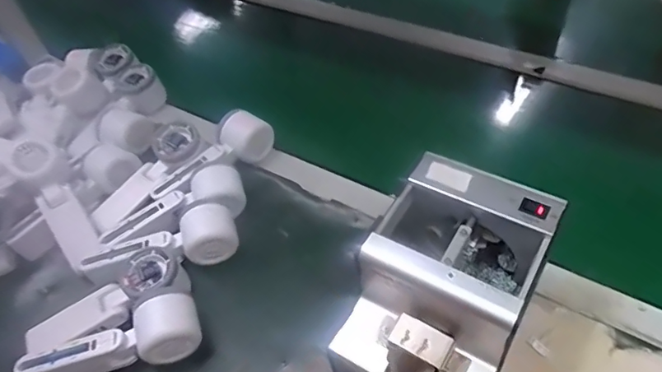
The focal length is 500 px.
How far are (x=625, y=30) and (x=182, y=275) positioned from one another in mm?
834

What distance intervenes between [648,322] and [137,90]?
66.5 cm

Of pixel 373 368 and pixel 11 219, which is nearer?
pixel 373 368

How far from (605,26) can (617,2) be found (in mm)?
42

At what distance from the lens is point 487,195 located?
40.8 centimetres

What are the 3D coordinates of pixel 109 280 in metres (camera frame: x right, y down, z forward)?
(-0.227, 0.096, 0.514)

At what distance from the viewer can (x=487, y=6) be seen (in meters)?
0.977

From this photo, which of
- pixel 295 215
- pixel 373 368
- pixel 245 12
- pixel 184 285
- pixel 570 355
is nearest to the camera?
pixel 373 368

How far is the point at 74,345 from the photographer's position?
46.7cm

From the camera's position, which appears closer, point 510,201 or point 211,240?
point 510,201

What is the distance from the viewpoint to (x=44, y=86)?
2.256ft

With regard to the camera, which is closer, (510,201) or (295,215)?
(510,201)

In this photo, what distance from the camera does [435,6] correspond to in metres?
1.034

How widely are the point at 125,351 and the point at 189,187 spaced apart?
0.192 meters

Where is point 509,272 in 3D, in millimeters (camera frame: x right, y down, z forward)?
(155, 76, 438)

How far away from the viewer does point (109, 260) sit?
1.741ft

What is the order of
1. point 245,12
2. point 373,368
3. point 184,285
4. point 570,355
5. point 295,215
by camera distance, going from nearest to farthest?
point 373,368 < point 570,355 < point 184,285 < point 295,215 < point 245,12

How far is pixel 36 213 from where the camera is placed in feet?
1.826

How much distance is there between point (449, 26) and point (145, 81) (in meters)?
0.620

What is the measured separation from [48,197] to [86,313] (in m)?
0.142

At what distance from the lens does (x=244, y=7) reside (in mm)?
1326

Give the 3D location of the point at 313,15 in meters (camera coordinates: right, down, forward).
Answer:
(-0.036, -0.346, 1.020)

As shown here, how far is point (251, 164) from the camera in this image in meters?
0.625
